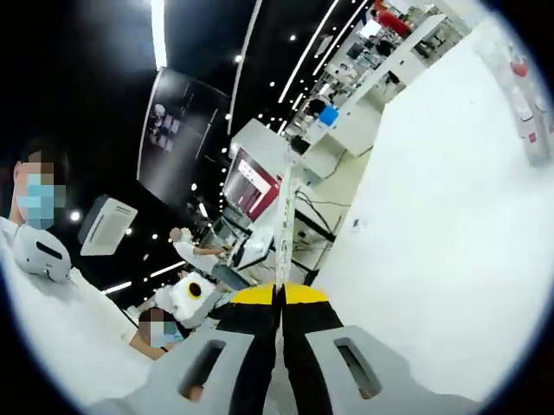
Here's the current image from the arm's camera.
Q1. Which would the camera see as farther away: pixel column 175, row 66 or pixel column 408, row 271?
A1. I'd go with pixel column 175, row 66.

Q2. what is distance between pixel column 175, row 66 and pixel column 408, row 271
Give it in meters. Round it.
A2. Straight line: 2.7 m.

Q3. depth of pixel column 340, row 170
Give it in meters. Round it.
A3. Roughly 3.4 m from the viewpoint.

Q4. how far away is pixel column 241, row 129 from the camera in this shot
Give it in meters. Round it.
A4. It's about 4.9 m away.

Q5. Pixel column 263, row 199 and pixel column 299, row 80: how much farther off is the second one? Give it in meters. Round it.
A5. I'd say 4.4 m.

